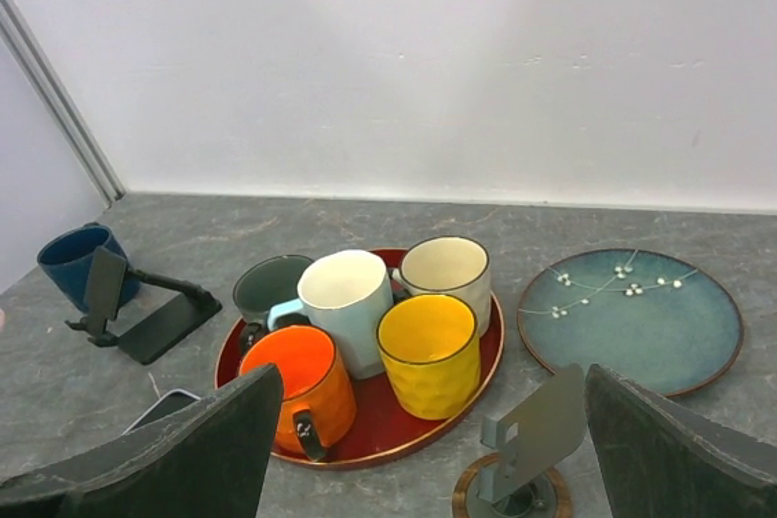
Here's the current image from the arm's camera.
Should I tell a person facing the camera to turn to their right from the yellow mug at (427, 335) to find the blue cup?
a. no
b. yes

b. yes

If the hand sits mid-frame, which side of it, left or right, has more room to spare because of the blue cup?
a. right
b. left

a. right

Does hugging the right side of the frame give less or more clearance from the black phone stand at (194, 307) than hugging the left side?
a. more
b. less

a. more

